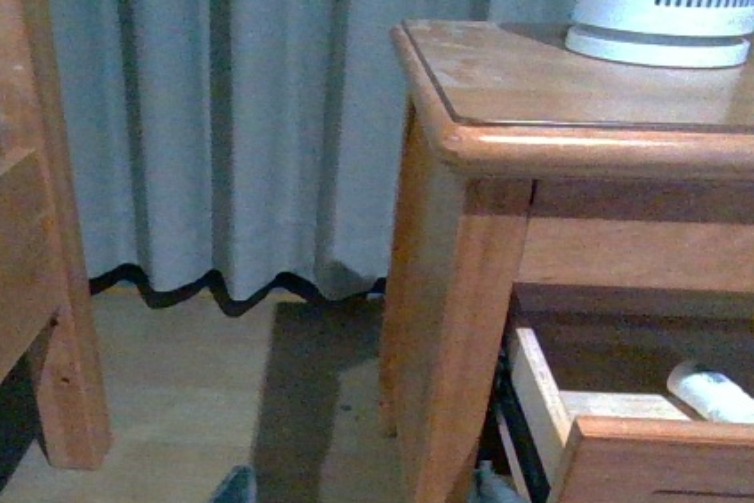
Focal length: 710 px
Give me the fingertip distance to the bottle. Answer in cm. 38.0 cm
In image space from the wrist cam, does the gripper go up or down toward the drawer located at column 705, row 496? down
